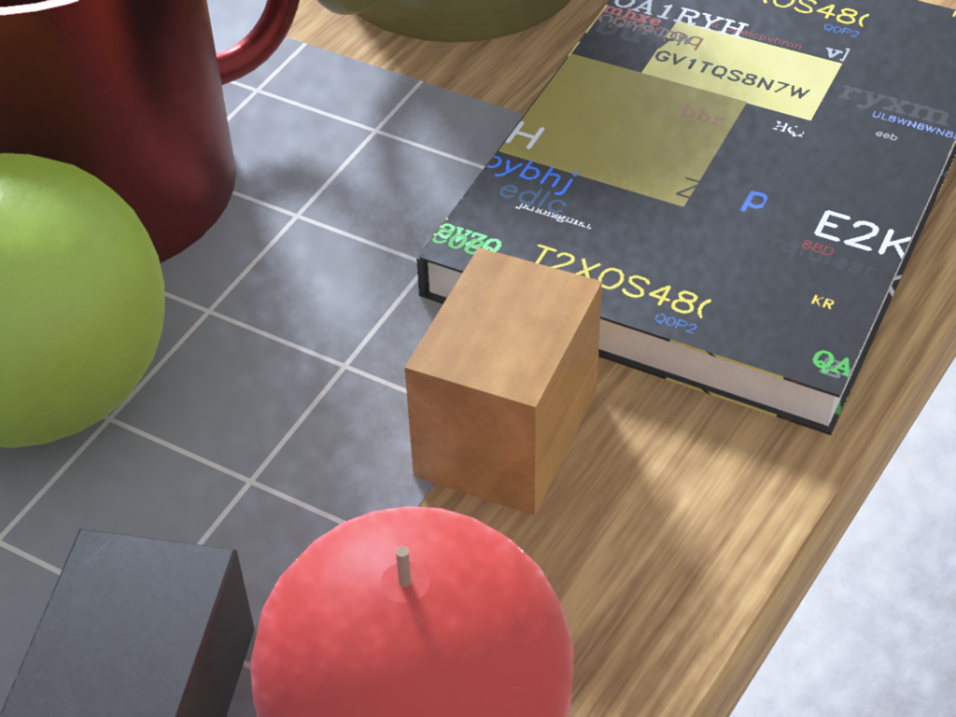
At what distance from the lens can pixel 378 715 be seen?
11.75 inches

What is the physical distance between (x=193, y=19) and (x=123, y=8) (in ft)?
0.101

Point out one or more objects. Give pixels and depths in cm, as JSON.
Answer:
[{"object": "block", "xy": [503, 379], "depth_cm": 37.2}]

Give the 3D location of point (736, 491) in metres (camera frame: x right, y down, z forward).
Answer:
(0.066, 0.034, 0.400)

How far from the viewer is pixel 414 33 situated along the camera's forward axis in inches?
21.00

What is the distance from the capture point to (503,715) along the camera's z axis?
30.4 cm

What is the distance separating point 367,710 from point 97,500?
0.132 meters

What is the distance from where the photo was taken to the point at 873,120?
1.558 feet

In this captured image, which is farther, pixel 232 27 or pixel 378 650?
pixel 232 27

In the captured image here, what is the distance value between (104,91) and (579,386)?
146 millimetres

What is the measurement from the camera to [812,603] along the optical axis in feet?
3.940

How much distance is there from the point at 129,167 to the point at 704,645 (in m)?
0.202

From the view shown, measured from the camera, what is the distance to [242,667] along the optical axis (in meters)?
0.367

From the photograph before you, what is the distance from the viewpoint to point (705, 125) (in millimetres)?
475

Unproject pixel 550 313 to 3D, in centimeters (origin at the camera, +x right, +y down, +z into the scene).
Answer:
(1.8, -1.1, 38.7)

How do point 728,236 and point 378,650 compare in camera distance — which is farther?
point 728,236

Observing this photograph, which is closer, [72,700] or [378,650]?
[378,650]

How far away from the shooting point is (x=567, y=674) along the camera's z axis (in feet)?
1.049
